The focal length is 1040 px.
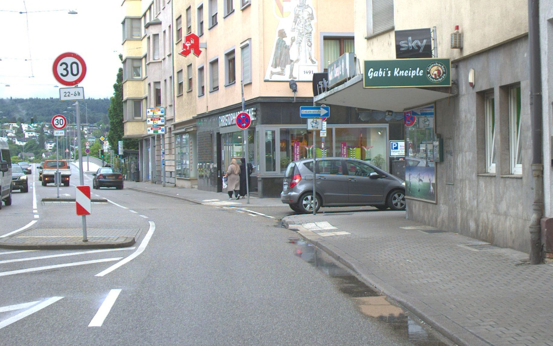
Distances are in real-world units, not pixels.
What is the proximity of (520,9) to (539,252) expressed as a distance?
11.8 ft

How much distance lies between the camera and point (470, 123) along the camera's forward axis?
726 inches

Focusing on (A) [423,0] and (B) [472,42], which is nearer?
(B) [472,42]

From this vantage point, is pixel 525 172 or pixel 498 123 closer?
pixel 525 172

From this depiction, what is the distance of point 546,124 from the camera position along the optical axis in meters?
13.9

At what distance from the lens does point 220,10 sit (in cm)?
5078

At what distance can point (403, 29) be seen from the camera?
22.2 m

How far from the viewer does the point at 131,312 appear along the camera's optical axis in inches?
417

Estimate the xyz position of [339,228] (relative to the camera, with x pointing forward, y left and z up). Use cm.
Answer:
(2311, -140, -122)

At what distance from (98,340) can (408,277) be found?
5.51 m

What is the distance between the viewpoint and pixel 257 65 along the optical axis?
41629 millimetres

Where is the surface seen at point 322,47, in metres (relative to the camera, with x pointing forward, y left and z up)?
(40.13, -1.77, 4.81)

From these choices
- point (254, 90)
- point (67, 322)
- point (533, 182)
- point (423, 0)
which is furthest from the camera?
point (254, 90)

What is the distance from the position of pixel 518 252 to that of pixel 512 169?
1.34 metres

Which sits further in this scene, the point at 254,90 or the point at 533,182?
the point at 254,90

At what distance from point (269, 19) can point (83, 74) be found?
22283 mm

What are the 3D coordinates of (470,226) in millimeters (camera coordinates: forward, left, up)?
(18740, -3492, -957)

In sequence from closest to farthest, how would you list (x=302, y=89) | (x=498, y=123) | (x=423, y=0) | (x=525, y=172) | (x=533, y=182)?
(x=533, y=182) → (x=525, y=172) → (x=498, y=123) → (x=423, y=0) → (x=302, y=89)

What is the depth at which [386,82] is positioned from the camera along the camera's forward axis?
61.2ft

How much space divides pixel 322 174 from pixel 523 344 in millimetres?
19792

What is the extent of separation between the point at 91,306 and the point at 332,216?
16.6m

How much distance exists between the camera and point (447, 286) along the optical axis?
12.6 meters

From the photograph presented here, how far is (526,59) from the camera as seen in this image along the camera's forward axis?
15226mm
